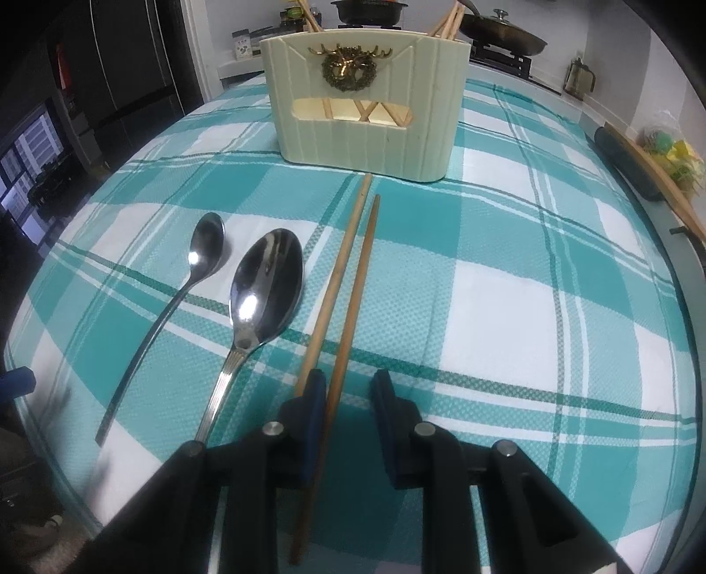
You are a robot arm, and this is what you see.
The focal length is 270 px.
Compare the chopsticks at (357,289) with the holder at (366,128): which one is closer to the camera?
Answer: chopsticks
Length of the straight line joining the chopsticks at (357,289) and the table at (530,309), in cm? Leave out the unit.
Answer: 10.9
Which sits further from the lens, pixel (286,153) or the table at (530,309)?
Answer: pixel (286,153)
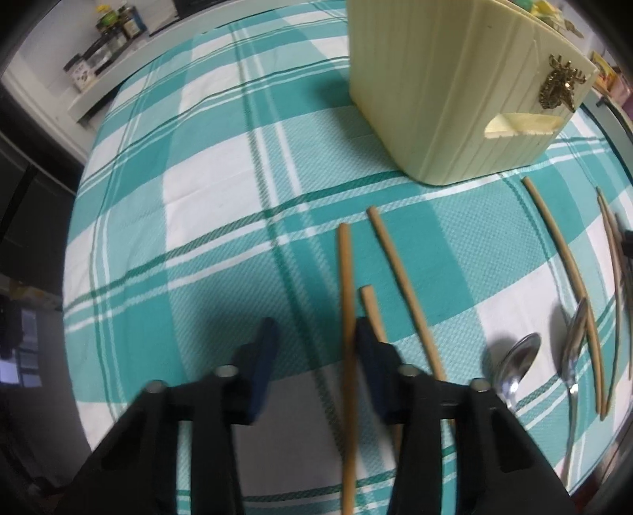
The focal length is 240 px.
Compare the cream utensil holder at (447,99) with pixel (140,346): which one is closer to the camera?
Answer: cream utensil holder at (447,99)
Length of the straight line joining the cream utensil holder at (447,99) and pixel (454,176), in cm? Leave out the unit.
Answer: 5.9
Which sits further from the lens, pixel (419,395) or pixel (377,73)?
Answer: pixel (377,73)
